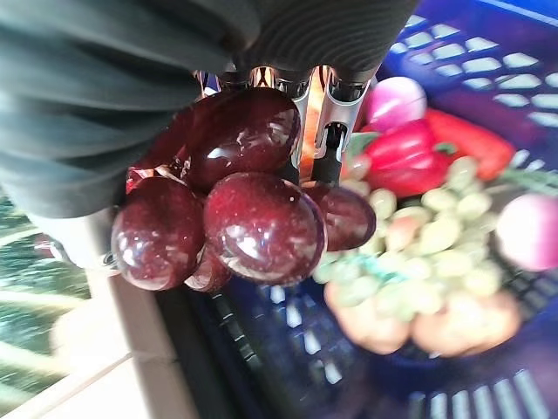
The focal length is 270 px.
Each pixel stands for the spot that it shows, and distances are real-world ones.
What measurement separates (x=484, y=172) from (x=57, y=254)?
335 millimetres

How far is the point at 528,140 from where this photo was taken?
248 mm

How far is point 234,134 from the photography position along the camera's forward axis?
0.091 m

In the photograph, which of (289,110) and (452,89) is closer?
(289,110)

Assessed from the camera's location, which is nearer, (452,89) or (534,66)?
(534,66)

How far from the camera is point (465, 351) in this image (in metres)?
0.248

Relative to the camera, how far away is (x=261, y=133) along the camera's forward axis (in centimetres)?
9.2

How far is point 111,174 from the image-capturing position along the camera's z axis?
0.064 m

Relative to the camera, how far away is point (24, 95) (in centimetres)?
4.0

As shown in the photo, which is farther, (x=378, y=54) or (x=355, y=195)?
(x=355, y=195)

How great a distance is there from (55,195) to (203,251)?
1.66 inches

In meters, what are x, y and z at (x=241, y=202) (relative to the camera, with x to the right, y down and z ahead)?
(-0.007, -0.006, 0.082)

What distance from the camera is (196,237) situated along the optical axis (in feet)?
0.284

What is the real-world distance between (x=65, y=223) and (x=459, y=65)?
309mm

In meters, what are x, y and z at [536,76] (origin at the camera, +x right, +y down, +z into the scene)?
(0.194, -0.103, 0.194)

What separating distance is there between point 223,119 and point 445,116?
0.281 meters

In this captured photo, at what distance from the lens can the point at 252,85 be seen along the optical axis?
110mm
